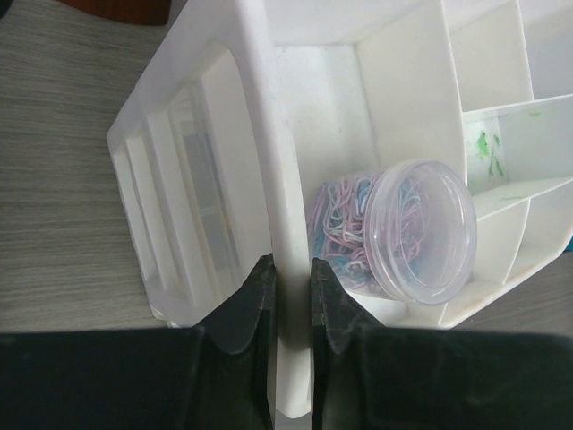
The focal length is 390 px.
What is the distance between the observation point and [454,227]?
17.6 centimetres

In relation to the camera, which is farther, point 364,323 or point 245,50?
point 245,50

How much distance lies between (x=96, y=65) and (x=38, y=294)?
0.192 metres

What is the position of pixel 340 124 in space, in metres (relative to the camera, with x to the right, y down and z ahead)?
(0.032, -0.054, 0.229)

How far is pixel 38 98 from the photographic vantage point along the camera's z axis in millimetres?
309

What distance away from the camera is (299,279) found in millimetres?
121

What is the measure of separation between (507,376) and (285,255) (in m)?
0.091

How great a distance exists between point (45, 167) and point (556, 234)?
37.7 cm

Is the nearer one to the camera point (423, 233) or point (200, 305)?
point (423, 233)

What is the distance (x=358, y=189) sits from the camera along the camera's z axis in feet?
0.595

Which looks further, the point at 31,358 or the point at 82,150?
the point at 82,150

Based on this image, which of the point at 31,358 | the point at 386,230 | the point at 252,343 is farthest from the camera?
the point at 386,230

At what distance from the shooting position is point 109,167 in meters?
0.333

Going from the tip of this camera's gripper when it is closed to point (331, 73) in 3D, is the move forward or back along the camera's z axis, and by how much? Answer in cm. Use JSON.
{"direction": "forward", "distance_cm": 8.3}

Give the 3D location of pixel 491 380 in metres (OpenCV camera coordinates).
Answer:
(0.017, 0.013, 0.031)

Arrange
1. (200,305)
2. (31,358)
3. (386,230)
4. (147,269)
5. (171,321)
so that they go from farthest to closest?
(147,269) > (171,321) > (200,305) > (386,230) > (31,358)

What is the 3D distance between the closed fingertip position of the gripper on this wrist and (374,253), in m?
0.042

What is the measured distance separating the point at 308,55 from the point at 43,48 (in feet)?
0.740

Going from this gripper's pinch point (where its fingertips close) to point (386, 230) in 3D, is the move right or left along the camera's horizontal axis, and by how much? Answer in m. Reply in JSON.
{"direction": "right", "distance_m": 0.043}

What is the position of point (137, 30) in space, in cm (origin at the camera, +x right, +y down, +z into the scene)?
(-13.2, -16.4, 34.6)

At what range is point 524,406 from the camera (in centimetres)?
2.9

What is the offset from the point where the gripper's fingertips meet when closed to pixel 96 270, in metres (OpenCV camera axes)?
(-0.159, 0.028, 0.176)

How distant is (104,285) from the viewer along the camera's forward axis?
0.328 meters

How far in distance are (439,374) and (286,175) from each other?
0.086 metres

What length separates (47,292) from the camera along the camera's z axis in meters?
0.308

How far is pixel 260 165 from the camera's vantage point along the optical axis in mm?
118

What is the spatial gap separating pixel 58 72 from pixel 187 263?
0.711 ft
